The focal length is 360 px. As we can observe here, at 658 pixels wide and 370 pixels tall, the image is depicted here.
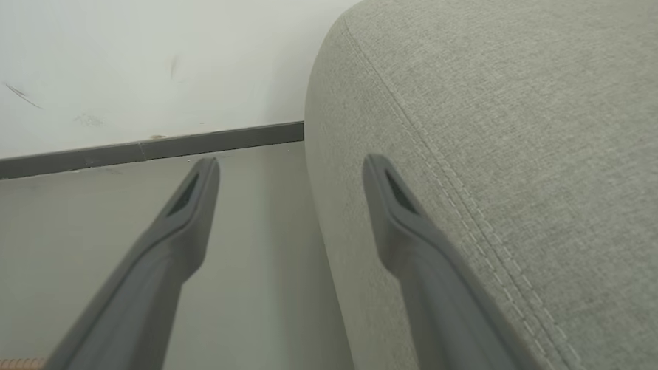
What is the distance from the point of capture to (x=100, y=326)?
0.189 feet

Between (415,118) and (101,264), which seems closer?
(415,118)

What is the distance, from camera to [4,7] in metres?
0.470

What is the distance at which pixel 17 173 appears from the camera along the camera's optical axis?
651 millimetres

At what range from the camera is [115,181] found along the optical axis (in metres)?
0.664

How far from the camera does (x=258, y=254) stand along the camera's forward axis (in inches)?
22.62

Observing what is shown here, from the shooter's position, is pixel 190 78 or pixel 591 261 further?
pixel 190 78

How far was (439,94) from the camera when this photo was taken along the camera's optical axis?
234 mm

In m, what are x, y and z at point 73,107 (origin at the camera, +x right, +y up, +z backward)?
(-0.465, 0.144, -0.599)

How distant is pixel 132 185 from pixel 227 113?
232mm

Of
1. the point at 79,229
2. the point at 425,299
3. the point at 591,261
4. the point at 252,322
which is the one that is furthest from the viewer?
the point at 79,229

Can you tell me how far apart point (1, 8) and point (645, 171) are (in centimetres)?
74.3

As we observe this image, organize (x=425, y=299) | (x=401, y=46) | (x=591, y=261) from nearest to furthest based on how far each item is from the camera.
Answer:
(x=425, y=299) < (x=591, y=261) < (x=401, y=46)

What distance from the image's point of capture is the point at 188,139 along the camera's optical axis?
0.699 metres

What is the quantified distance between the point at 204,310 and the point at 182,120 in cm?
36.4

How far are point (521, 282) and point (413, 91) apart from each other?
0.135 metres

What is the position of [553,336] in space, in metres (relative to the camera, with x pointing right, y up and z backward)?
(0.083, -0.057, -0.148)

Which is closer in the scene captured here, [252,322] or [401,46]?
[401,46]

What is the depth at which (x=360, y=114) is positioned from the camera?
284 mm

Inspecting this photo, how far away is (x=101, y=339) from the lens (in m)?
0.056

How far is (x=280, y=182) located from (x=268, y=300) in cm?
23.8

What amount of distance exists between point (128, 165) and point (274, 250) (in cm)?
37.3

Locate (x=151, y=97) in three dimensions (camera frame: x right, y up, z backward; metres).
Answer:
(-0.324, 0.162, -0.622)
